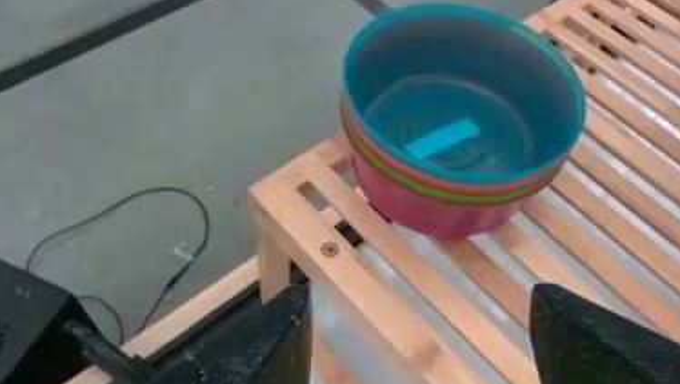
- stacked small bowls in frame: true
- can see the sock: false
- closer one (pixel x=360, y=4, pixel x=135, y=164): pixel x=135, y=164
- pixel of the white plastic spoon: not in this picture
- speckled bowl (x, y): speckled bowl not found
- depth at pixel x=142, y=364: 417 millimeters
